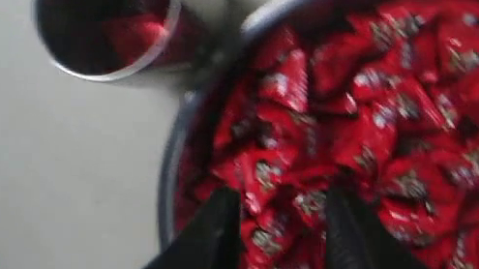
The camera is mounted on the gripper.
(1) Sideways adjustment for the steel bowl located at (314,5), in mm? Use signs: + is right.
Solution: 15
(2) My hand camera: how far up or down to the steel bowl located at (314,5) from my aim, in mm? Positive means down.
Solution: -33
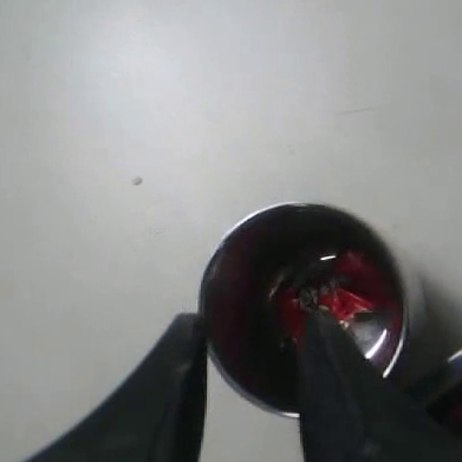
(3) Sideways adjustment for the bowl located at (280,234), in mm? Use signs: + is right.
Solution: 10
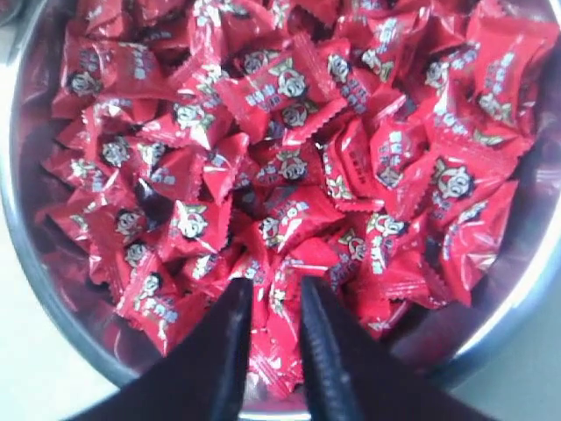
(4) Sideways adjustment for the steel bowl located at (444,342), in mm? Positive means right.
Solution: 55
